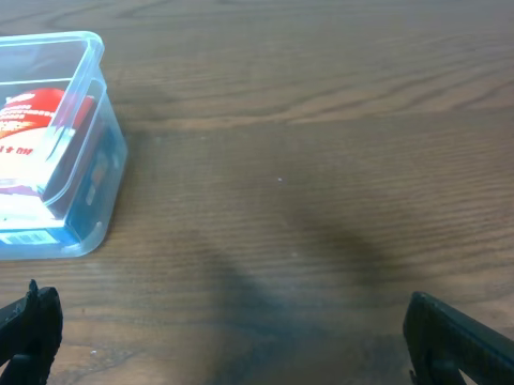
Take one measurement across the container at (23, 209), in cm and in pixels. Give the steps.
Real size ≈ 15.3 cm
Edge pixels: (4, 37), (11, 258)
Size in the image = √((11 - 4)² + (258 - 37)²) = 221 px
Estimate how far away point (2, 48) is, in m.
0.239
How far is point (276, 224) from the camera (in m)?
0.244
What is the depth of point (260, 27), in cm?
41.4
